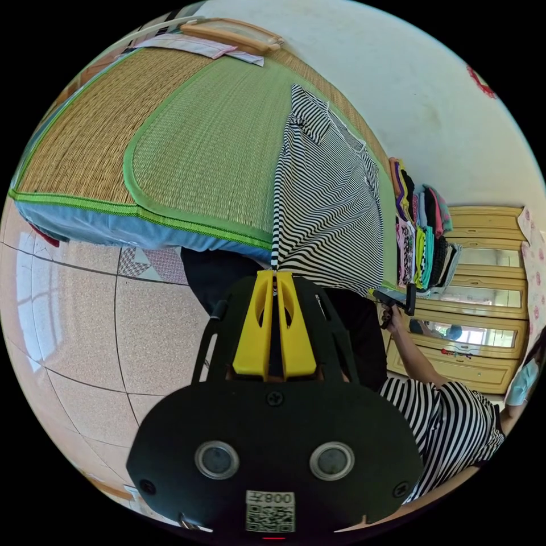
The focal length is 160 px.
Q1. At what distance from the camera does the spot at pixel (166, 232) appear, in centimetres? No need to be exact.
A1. 19

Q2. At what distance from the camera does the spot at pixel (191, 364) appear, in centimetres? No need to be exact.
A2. 69

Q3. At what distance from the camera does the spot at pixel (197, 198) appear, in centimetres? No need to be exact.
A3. 19

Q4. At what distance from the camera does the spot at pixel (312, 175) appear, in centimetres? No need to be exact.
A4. 33

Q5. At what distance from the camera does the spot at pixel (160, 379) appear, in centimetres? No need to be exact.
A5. 59

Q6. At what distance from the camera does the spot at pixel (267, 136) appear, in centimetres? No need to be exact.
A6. 25

